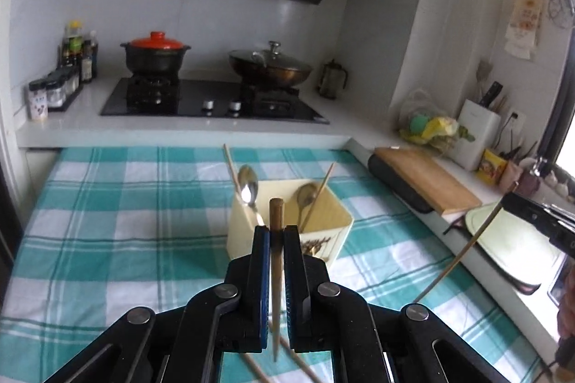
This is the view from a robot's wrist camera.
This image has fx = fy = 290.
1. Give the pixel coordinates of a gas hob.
column 211, row 103
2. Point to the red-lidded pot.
column 156, row 53
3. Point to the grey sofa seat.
The camera can't see the grey sofa seat from here.
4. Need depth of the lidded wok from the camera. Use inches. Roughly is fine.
~35 in
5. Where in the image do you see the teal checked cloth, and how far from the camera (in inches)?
column 115, row 225, 18 in
